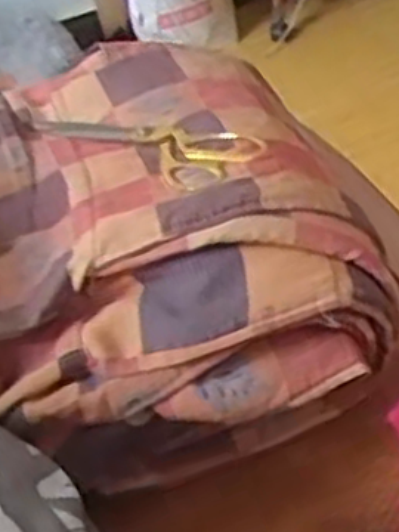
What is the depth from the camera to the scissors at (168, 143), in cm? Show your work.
Edge pixels: (27, 121), (267, 147)
Real size across the line of sight ≈ 19.7 cm
Size in the image = sqrt((267 - 27)^2 + (147 - 121)^2) = 241 px
Focal length ≈ 1000 px
Depth = focal length * real size / size in the image = 1000 * 19.7 / 241 = 81.7 cm
